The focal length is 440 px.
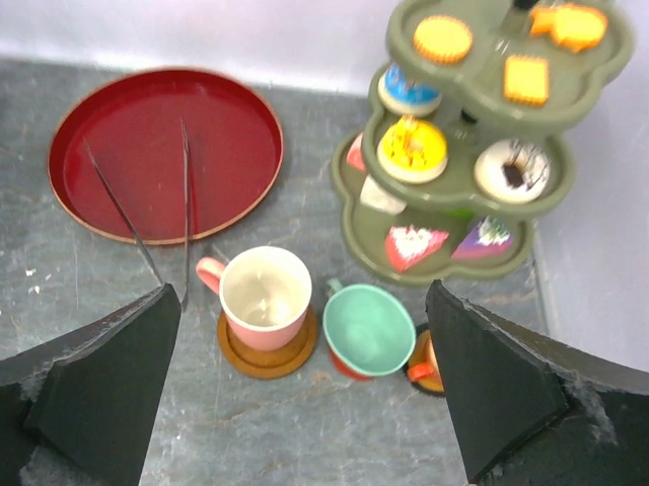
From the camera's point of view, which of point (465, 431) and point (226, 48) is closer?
point (465, 431)

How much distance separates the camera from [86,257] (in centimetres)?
50.6

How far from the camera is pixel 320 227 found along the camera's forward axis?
56.0 cm

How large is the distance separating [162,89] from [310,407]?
49.9cm

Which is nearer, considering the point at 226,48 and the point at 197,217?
the point at 197,217

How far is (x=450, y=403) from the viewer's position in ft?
0.424

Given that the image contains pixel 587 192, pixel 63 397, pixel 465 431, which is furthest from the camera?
pixel 587 192

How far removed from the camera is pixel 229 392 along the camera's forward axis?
0.450 meters

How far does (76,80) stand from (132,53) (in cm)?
9.4

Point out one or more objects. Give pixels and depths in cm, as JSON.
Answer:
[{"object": "pink cup", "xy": [265, 297], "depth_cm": 46.3}, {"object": "green tiered stand", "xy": [557, 185], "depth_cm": 44.0}, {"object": "mint cup", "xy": [370, 329], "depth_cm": 48.6}, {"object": "small orange cup", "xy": [420, 369], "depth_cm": 43.1}, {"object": "brown saucer", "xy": [270, 358], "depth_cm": 45.7}]

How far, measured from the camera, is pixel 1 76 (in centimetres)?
63.2

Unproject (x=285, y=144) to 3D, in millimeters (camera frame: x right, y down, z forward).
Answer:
(-56, -140, 622)

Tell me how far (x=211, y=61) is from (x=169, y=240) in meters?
0.325

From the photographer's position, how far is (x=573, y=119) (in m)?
0.336

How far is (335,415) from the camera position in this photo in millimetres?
451

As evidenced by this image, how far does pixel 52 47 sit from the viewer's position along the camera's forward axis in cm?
65.7

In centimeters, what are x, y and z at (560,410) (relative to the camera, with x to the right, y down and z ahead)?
(3.9, 2.8, 7.4)

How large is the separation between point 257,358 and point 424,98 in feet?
1.068
